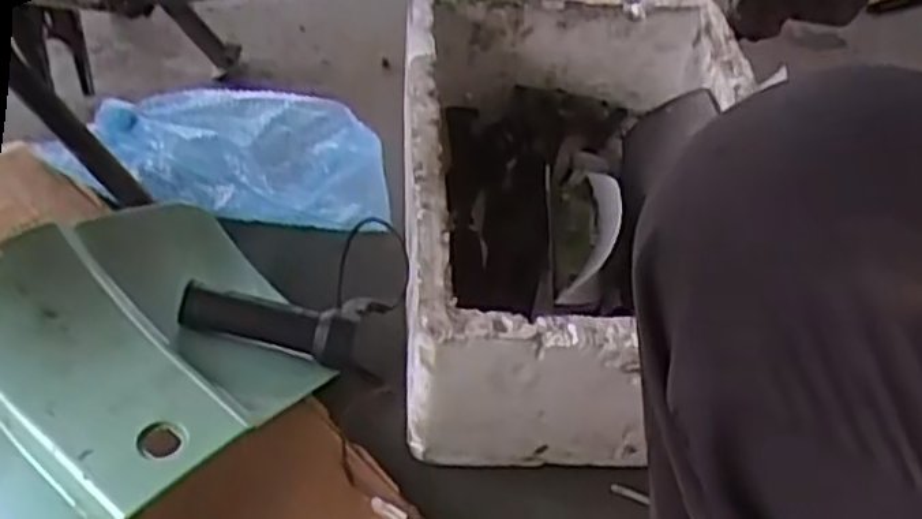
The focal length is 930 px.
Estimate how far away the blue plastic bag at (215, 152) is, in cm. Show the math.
Edges: (36, 143), (386, 180)
Physical size: about 31.6 cm
Apparent size = sqrt((386 - 36)^2 + (180 - 143)^2) = 352 px
Depth = focal length * physical size / apparent size = 930 * 31.6 / 352 = 83.5 cm
